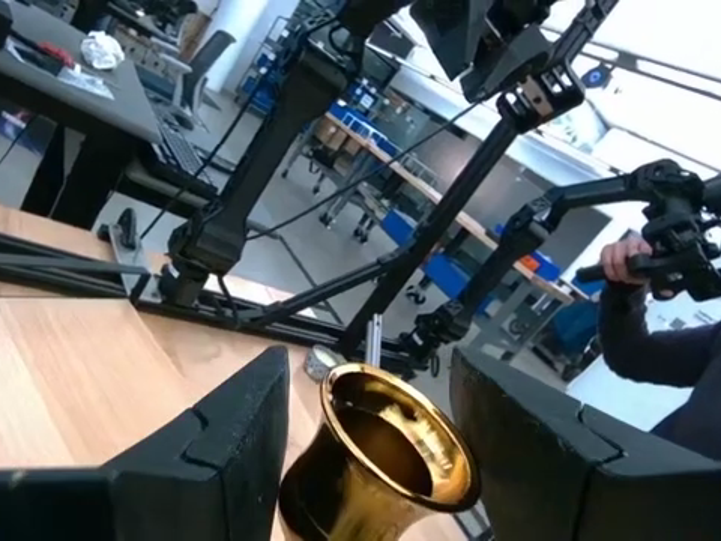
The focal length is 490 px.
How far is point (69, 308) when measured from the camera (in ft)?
1.102

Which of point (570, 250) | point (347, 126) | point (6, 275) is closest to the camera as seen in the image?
point (6, 275)

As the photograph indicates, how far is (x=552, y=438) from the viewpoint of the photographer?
67mm

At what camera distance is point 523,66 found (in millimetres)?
335

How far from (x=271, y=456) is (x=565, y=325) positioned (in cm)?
504.0

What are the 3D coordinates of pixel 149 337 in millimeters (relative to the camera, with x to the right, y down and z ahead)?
(-167, 53, 371)

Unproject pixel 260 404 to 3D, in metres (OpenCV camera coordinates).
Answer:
(-0.016, 0.021, 0.075)

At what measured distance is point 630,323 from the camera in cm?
84.7

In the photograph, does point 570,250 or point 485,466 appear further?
point 570,250

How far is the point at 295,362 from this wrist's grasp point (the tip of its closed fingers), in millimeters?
705

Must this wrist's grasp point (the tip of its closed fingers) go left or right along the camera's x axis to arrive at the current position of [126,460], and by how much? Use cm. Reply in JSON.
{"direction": "left", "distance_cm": 2.9}

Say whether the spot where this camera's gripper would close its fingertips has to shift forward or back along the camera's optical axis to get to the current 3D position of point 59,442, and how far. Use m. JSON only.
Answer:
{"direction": "forward", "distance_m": 0.141}

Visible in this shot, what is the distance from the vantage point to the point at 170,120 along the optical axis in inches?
45.75

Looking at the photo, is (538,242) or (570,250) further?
(570,250)

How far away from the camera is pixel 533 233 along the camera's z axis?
0.959 metres

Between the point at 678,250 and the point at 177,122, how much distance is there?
1.151 meters

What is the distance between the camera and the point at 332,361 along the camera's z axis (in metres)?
0.811

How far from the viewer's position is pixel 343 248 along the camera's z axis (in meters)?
4.694

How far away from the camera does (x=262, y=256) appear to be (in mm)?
3413

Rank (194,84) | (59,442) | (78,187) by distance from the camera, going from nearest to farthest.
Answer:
(59,442)
(78,187)
(194,84)

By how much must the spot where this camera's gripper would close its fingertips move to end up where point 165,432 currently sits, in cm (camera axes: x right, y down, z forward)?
(-2.8, 0.2, -4.5)

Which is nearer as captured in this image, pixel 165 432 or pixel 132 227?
pixel 165 432

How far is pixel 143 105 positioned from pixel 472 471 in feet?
3.306

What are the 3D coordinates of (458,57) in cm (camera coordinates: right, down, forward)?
(5.7, -12.6, 29.4)

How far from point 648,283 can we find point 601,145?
16.559 feet

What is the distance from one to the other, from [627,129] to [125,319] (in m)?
5.656

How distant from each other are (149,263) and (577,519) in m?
0.720
